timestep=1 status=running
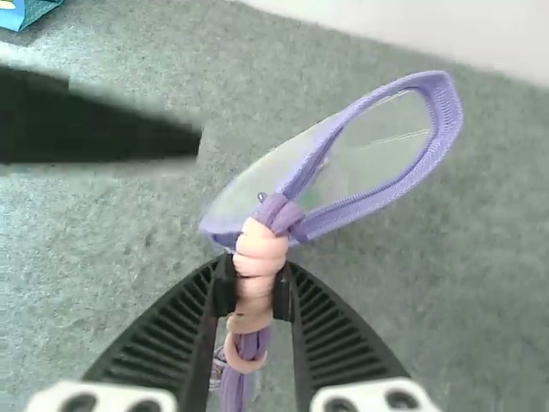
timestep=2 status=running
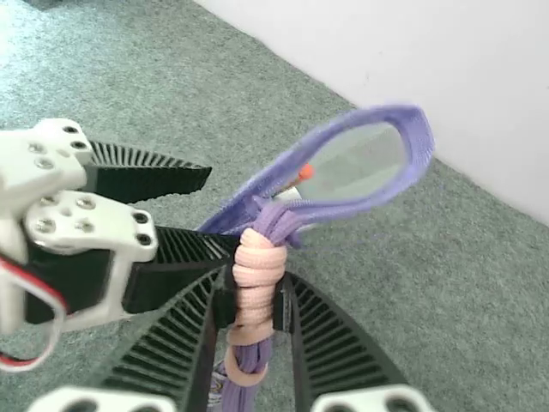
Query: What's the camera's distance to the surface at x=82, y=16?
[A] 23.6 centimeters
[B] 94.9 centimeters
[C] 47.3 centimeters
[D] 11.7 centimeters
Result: [C] 47.3 centimeters
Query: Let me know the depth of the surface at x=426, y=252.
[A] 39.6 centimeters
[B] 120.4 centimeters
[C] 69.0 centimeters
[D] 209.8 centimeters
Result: [A] 39.6 centimeters
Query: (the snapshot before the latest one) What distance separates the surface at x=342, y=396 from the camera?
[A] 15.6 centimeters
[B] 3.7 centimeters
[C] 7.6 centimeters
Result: [C] 7.6 centimeters
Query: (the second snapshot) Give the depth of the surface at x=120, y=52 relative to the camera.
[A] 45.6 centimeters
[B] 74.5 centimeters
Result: [A] 45.6 centimeters
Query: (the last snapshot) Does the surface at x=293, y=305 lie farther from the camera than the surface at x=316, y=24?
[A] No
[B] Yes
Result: [A] No
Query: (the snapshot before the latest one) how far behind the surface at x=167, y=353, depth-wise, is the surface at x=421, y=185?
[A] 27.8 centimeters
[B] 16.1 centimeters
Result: [A] 27.8 centimeters
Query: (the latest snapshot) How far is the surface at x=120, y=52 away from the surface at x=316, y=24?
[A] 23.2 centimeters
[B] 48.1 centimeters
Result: [A] 23.2 centimeters
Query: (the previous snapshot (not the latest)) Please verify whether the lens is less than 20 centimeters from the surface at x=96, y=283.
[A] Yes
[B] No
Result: [B] No
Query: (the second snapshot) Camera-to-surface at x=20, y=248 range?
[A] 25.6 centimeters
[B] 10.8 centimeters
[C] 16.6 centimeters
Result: [B] 10.8 centimeters
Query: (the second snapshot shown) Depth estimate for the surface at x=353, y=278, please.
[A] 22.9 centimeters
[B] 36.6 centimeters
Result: [B] 36.6 centimeters
